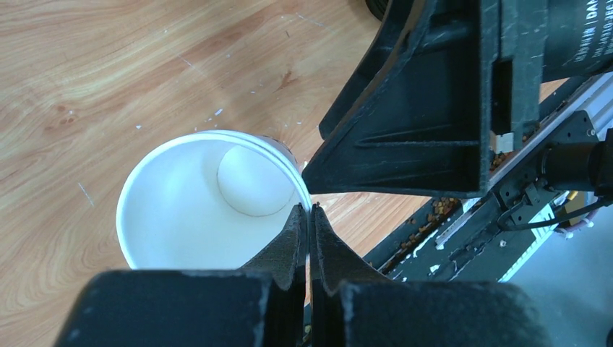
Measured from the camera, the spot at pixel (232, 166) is 181 millimeters away.
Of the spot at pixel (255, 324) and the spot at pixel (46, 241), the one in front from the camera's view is the spot at pixel (255, 324).
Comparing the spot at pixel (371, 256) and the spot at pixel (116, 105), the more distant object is the spot at pixel (371, 256).
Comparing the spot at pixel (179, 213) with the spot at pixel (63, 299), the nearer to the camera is the spot at pixel (179, 213).
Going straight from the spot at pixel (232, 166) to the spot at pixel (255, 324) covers 157 millimeters.
